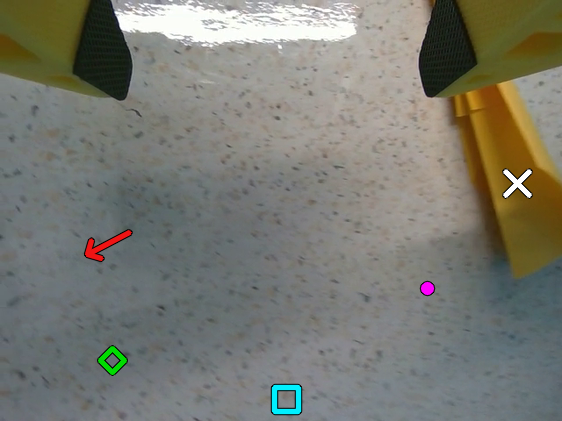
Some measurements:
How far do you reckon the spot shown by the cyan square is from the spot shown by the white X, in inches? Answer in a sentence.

They're about 6.5 inches apart.

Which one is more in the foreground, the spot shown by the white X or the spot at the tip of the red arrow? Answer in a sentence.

It's the spot at the tip of the red arrow.

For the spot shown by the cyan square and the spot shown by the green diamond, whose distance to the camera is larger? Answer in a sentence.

The spot shown by the cyan square, it's more distant.

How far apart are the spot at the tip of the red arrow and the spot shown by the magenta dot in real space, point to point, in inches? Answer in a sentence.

The distance is about 6.6 inches.

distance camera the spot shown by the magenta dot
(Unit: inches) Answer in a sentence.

I'd estimate 7.4 inches.

